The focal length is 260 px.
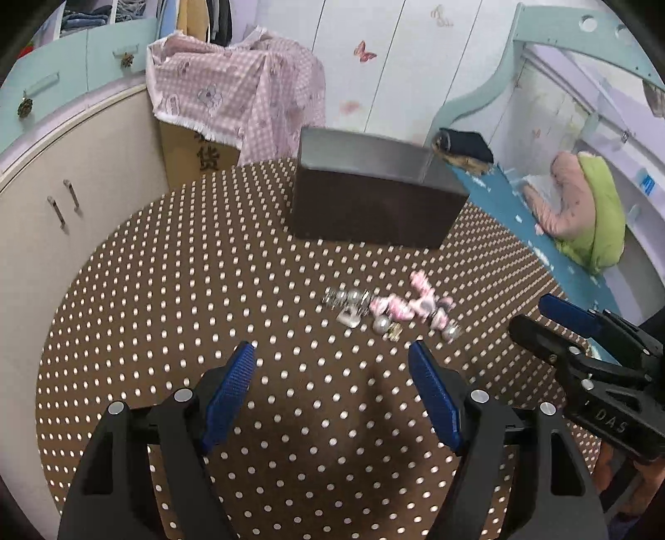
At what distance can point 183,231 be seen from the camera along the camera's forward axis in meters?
0.197

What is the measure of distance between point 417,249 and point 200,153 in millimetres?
901

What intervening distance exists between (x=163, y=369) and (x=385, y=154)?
23.3 centimetres

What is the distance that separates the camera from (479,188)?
1.071 metres

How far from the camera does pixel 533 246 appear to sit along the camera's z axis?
0.870 metres

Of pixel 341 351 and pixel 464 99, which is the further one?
pixel 464 99

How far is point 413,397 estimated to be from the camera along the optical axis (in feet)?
0.472

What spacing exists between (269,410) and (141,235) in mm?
188

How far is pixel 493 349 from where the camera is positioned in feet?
0.576

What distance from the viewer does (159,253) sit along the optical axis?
0.582 ft

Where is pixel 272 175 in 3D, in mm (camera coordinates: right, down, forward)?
(-71, -120, 275)

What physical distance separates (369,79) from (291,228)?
4.607ft

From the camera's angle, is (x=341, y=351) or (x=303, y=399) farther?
(x=341, y=351)

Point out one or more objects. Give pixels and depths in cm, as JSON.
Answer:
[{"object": "dotted tabletop", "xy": [187, 312], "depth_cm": 15.3}, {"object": "dark box", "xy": [374, 200], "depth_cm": 18.7}, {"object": "jewelry", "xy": [391, 310], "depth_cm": 17.7}]

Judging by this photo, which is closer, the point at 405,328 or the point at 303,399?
the point at 303,399

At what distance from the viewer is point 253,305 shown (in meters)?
0.166

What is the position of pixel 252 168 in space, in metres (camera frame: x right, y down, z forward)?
(-0.097, -0.131, 0.276)

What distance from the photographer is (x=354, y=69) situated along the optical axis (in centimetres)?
106.5
